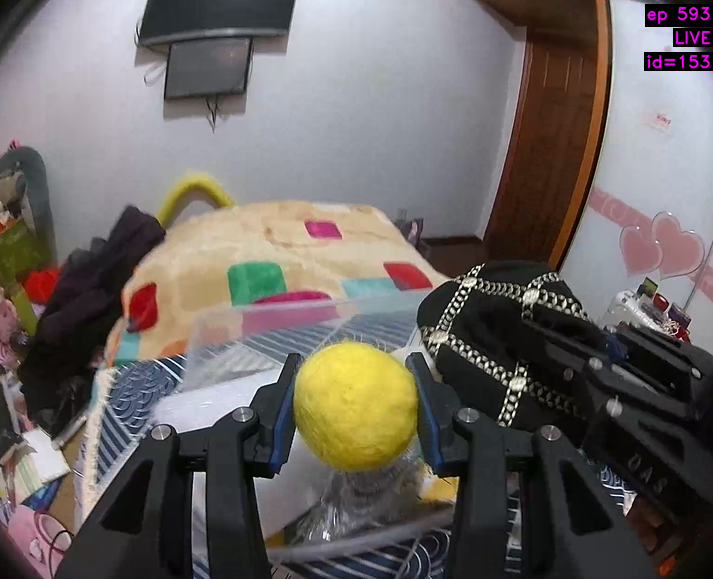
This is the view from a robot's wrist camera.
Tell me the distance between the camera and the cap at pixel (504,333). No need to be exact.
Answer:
12 cm
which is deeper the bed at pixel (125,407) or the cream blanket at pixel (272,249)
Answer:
the cream blanket
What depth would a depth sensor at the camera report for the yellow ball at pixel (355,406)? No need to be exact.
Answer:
8 cm
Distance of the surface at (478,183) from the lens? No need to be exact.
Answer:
200 cm
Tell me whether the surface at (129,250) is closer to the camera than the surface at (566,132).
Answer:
yes
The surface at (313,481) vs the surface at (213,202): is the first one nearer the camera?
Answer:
yes
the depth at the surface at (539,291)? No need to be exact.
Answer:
11 cm
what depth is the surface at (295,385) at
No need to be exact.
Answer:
9 cm
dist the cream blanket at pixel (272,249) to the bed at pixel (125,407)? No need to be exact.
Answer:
44 cm
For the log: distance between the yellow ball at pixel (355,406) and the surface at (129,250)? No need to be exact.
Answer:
74 cm
